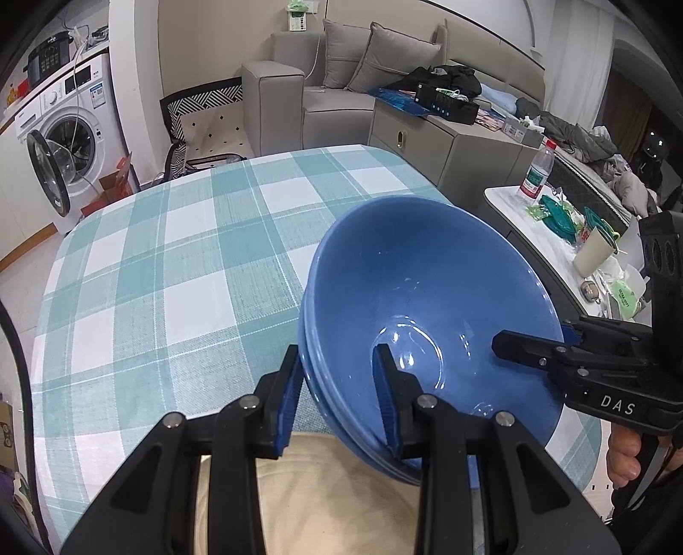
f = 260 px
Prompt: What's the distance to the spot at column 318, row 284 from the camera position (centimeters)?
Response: 11.0 centimeters

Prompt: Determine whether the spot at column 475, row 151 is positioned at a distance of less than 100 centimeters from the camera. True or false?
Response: true

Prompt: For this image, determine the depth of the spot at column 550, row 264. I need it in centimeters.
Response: 45.3 centimeters

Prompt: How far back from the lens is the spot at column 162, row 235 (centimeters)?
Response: 28.1 centimeters

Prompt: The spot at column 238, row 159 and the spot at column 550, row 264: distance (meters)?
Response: 1.404 meters

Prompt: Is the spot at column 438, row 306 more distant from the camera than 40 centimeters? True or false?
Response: false

